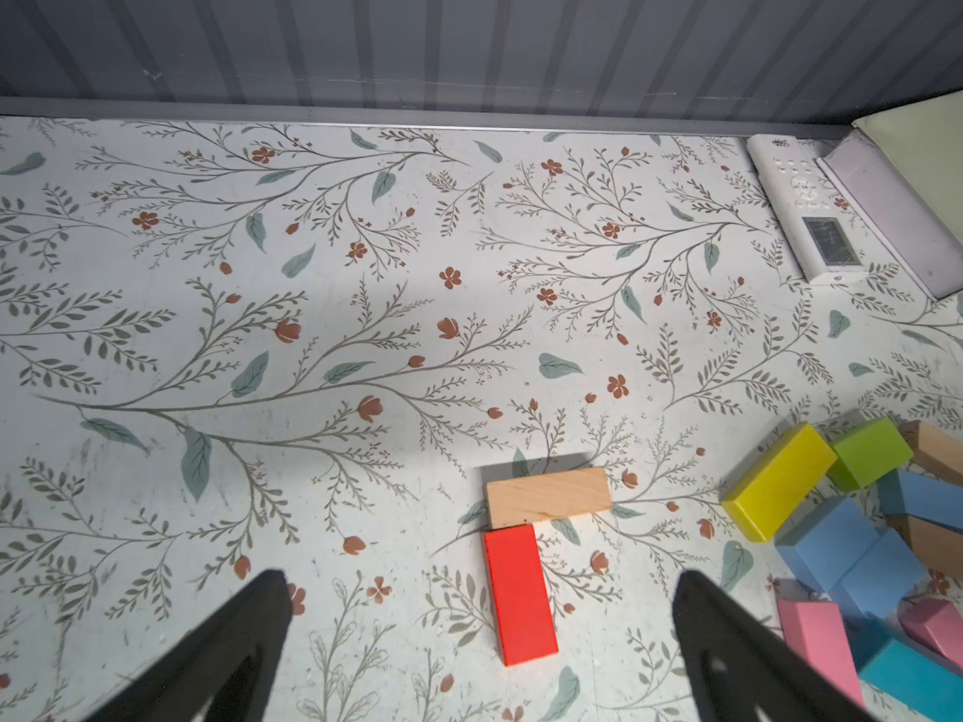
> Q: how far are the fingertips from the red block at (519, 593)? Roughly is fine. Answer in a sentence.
The gap between the jaw tips and the red block at (519, 593) is about 6in.
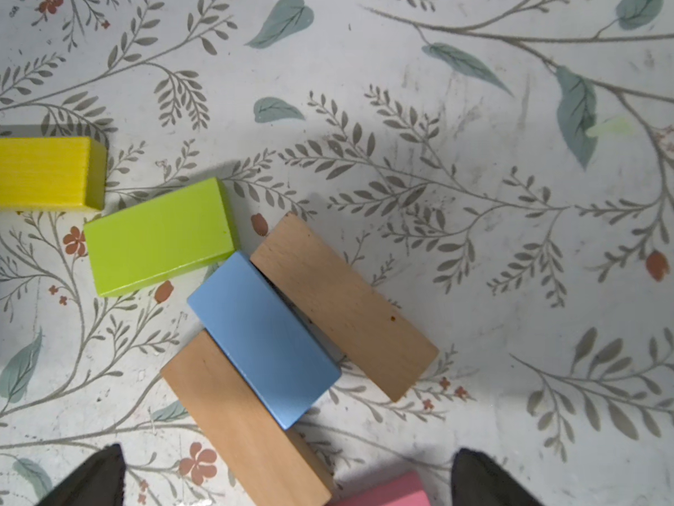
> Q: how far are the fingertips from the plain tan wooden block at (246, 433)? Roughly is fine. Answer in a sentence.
The gap between the jaw tips and the plain tan wooden block at (246, 433) is about 2in.
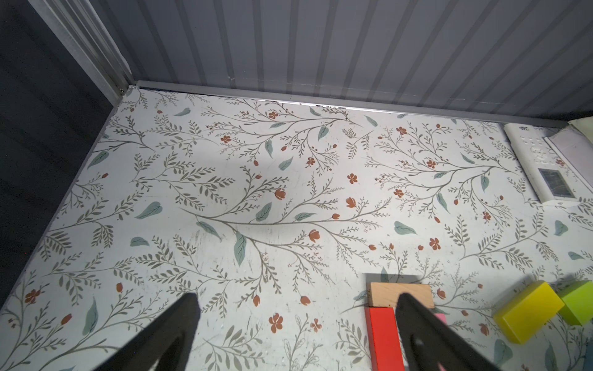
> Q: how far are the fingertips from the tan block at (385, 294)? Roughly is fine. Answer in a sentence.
The gap between the jaw tips and the tan block at (385, 294) is about 8in.
